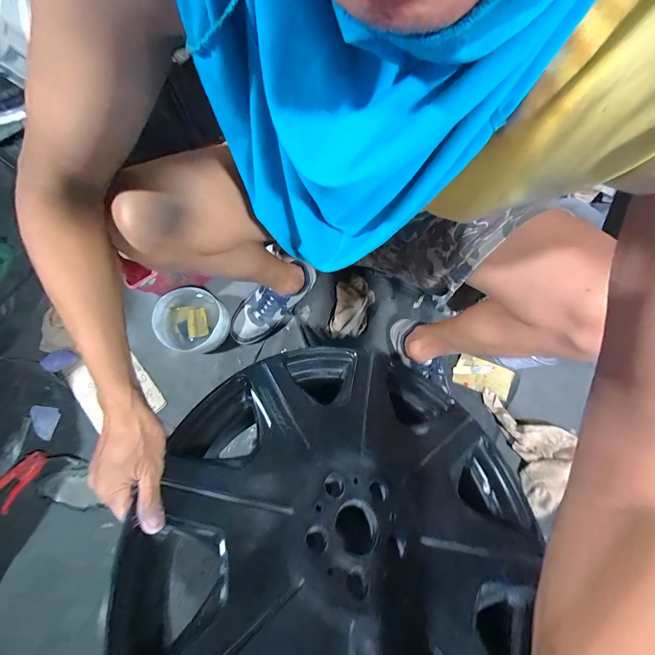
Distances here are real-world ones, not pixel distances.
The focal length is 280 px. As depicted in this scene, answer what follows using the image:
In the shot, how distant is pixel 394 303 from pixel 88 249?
2.150 ft

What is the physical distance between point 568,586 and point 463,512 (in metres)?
0.253

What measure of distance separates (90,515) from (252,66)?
0.954 m

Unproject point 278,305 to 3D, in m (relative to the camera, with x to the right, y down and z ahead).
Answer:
(-0.119, -0.054, 0.691)

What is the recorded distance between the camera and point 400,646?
1.057 feet

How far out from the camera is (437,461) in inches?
18.19

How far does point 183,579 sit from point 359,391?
328mm

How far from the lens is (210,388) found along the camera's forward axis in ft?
2.315

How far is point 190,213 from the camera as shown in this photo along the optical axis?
320 millimetres

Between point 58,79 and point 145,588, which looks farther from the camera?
point 145,588

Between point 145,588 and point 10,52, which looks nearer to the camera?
point 145,588

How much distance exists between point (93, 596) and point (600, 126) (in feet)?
3.484

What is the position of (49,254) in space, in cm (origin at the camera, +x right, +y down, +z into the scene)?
(-26.2, -6.9, 26.7)

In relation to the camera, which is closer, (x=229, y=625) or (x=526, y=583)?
(x=229, y=625)

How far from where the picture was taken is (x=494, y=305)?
1.406 feet

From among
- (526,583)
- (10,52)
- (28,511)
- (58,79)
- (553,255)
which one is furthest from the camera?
(28,511)

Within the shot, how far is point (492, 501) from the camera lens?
454 millimetres

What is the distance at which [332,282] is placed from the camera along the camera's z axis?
2.555 ft

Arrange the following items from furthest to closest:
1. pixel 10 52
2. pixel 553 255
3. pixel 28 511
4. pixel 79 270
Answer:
pixel 28 511 > pixel 10 52 > pixel 553 255 > pixel 79 270

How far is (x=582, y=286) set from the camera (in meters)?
0.295

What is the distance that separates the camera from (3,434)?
28.20 inches

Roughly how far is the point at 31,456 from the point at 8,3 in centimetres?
87.6

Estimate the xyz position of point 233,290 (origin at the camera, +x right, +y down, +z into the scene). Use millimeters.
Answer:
(-257, -101, 776)
